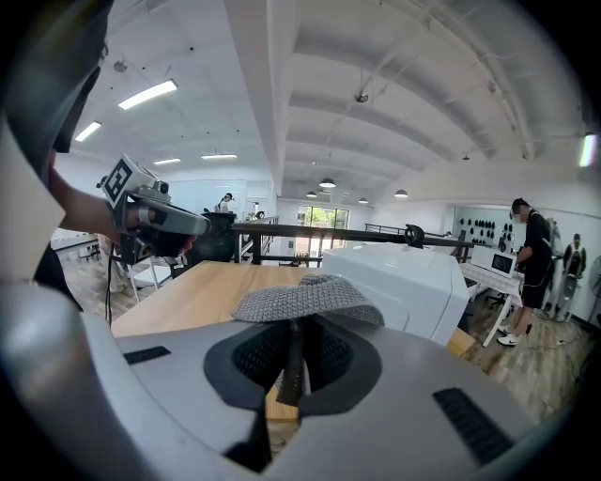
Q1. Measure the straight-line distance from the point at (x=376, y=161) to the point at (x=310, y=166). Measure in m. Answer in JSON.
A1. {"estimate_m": 2.60}

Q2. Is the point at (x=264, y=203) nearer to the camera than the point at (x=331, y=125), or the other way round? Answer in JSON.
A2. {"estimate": "point at (x=331, y=125)"}

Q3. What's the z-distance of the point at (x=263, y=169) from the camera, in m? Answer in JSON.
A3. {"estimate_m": 4.99}

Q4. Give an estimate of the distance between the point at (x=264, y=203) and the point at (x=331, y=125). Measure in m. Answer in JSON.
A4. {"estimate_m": 3.61}

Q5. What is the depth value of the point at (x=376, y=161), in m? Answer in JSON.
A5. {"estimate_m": 4.57}

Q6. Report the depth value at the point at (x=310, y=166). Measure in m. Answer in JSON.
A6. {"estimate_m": 5.50}

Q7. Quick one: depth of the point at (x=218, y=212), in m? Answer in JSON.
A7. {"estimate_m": 0.95}

